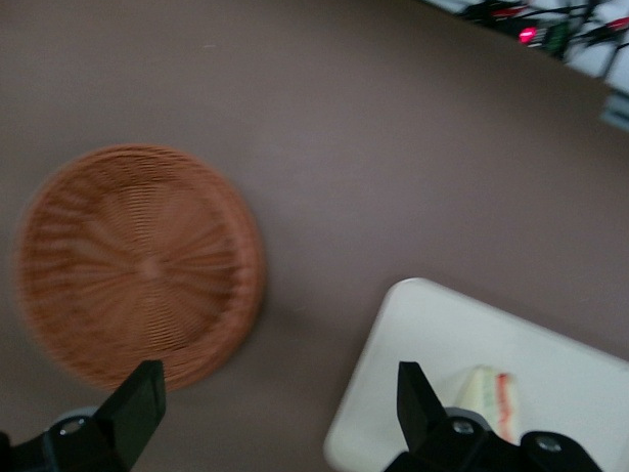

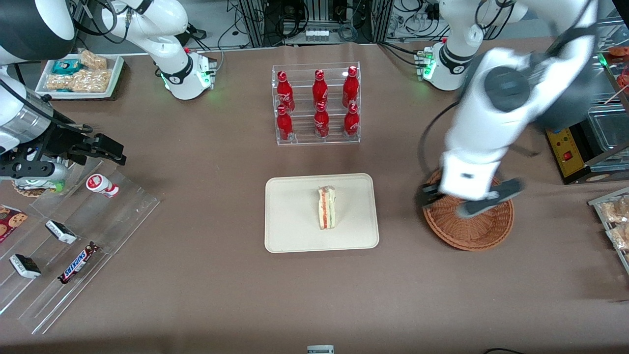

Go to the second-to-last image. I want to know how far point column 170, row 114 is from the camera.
It's 20.0 inches away.
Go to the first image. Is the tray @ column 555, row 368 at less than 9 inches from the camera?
no
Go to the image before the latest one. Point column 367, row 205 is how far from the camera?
I'd estimate 19.9 inches.
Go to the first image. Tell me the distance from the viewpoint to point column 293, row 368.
Maybe 20.1 inches.
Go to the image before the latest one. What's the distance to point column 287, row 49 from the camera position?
About 19.9 inches from the camera.
